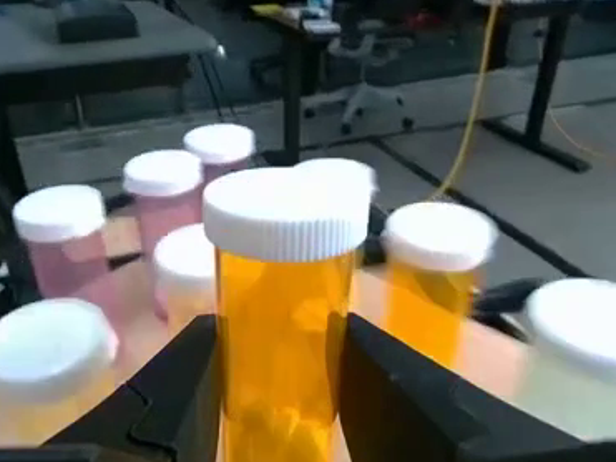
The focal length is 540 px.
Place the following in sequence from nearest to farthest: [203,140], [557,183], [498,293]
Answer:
1. [203,140]
2. [498,293]
3. [557,183]

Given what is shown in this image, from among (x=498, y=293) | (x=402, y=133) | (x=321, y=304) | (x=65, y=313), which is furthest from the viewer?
(x=402, y=133)

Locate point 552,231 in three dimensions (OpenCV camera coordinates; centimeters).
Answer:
(94.9, 0.5, 227.5)

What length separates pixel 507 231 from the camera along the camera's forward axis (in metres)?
2.26

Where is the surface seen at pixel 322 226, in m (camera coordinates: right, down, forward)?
(0.002, -0.001, 0.081)

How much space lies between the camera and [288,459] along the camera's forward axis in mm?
99

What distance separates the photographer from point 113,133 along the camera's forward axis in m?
3.17

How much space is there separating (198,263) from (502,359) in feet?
0.38

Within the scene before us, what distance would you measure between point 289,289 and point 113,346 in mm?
52

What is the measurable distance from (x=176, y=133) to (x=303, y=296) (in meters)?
3.25

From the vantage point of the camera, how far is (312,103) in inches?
136.75

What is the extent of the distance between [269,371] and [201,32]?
2.515ft

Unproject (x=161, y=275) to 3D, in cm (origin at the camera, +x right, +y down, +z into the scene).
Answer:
(-3.7, 1.1, 13.2)

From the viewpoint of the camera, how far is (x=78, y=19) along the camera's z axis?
27.97 inches

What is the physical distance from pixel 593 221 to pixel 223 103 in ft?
7.38

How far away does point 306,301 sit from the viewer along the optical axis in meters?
0.09

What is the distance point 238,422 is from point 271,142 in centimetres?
295.1

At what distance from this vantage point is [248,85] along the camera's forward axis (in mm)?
3570

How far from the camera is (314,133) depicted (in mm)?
3178

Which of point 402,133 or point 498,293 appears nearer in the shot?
point 498,293

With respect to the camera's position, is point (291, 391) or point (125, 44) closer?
point (291, 391)

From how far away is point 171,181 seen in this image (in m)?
0.18

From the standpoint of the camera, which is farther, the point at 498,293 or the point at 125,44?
the point at 125,44
